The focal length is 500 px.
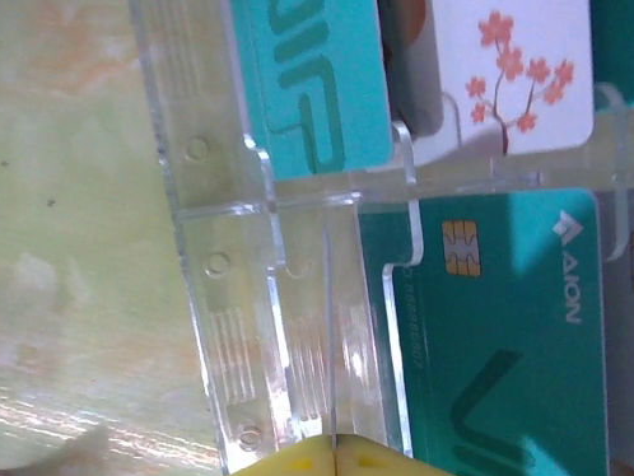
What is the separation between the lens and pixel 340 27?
9.6cm

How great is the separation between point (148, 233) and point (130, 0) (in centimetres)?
6.9

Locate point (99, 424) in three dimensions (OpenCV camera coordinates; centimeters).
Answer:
(-7.3, 6.2, 16.3)

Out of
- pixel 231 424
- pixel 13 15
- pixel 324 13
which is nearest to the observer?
pixel 324 13

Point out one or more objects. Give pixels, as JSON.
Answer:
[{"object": "credit cards", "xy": [494, 379]}]

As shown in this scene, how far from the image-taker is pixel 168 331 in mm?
162

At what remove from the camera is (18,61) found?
0.148 m

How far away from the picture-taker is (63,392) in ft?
0.526

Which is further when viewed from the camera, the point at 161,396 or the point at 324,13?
the point at 161,396

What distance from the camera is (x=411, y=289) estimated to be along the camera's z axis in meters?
0.105

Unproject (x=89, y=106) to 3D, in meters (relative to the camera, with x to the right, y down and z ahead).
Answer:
(-0.068, -0.040, 0.152)

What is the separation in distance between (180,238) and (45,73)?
62 millimetres

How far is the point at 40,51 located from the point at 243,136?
6.3cm

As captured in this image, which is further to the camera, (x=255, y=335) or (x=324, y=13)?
(x=255, y=335)

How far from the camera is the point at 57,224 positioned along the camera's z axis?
0.155 meters

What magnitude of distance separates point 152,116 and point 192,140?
0.014 meters

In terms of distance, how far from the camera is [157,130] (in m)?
0.155

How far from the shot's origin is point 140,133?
15.5cm
